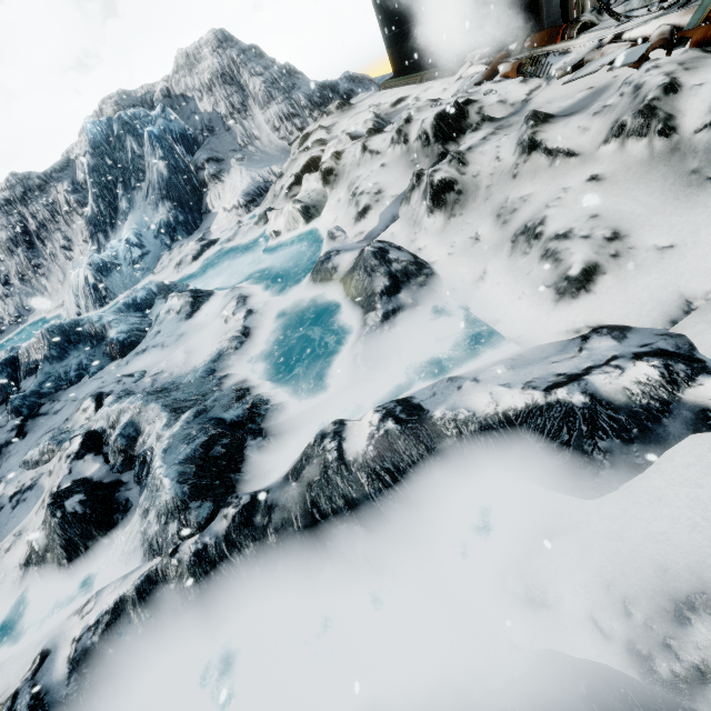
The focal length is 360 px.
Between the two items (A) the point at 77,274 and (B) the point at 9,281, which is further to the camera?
(B) the point at 9,281

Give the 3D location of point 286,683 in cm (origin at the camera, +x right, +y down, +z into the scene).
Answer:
(-53, 251, 271)

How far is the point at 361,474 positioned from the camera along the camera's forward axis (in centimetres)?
316

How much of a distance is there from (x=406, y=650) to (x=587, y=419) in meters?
2.13

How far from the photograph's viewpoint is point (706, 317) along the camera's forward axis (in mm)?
2879

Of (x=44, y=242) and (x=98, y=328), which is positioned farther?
(x=44, y=242)

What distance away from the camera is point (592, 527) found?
243cm

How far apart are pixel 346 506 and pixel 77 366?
8.22 meters

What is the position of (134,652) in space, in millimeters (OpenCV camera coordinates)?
(-1983, 2673, 3197)

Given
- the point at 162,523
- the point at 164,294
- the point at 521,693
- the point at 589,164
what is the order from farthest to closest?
the point at 164,294 → the point at 589,164 → the point at 162,523 → the point at 521,693

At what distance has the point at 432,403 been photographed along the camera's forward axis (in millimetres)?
3430

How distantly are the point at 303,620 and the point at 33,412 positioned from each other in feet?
25.8

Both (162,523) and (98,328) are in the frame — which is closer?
(162,523)

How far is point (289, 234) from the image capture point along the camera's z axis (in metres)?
9.48

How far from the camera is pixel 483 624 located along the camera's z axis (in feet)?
7.97

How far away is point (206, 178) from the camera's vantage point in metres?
15.0

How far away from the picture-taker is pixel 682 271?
3150 mm

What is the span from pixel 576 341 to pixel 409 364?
176cm

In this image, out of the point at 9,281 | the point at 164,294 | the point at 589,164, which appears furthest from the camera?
the point at 9,281

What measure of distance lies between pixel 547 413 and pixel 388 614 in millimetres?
1981

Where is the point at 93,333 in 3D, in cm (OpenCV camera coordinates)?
(-632, -52, 859)

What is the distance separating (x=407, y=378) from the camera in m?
4.26

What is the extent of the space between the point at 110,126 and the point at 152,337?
573 inches
